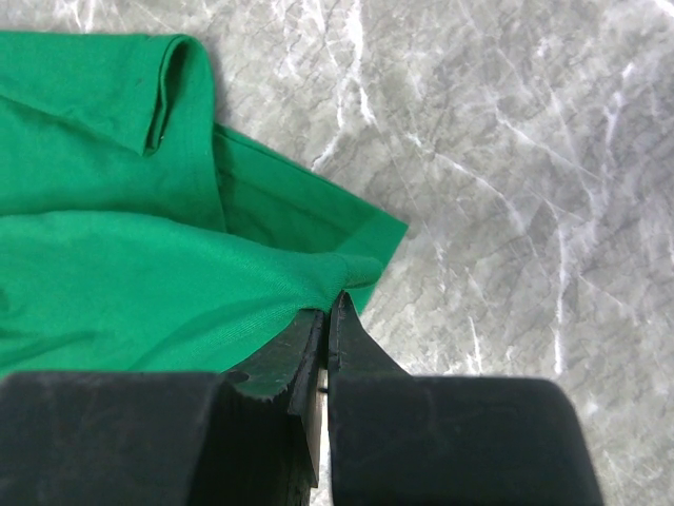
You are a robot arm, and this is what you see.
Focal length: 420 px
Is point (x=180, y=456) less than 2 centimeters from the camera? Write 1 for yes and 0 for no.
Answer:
0
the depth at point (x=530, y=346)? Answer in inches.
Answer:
About 9.1 inches.
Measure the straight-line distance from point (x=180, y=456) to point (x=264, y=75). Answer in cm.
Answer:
24.9 centimeters or so.
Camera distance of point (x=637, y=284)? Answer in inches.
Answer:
Roughly 8.6 inches.
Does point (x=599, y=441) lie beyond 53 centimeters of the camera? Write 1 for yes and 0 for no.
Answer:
0
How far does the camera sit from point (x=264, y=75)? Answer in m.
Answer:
It's roughly 0.245 meters from the lens.
